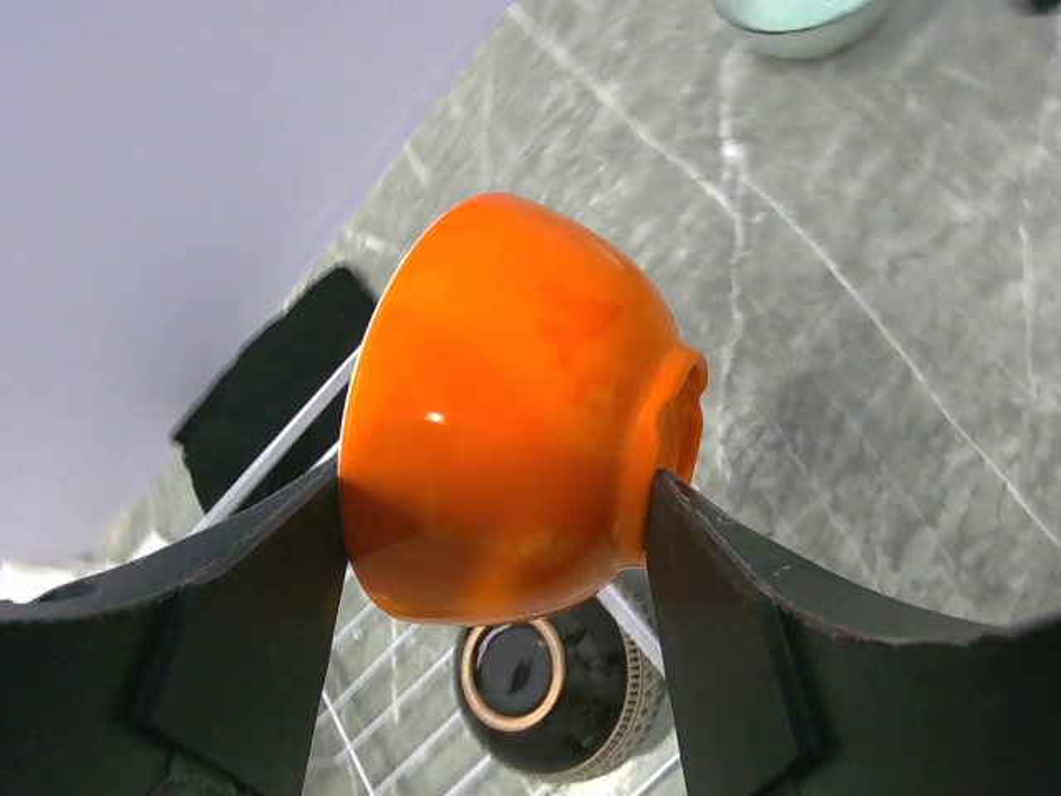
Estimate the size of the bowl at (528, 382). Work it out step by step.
Physical size ≈ 9.7 cm
Edge pixels: (464, 624), (580, 226)
Size in the image = √((580 - 464)² + (624 - 226)²) = 415 px
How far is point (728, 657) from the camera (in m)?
0.09
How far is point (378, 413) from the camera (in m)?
0.12
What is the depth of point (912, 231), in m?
0.36
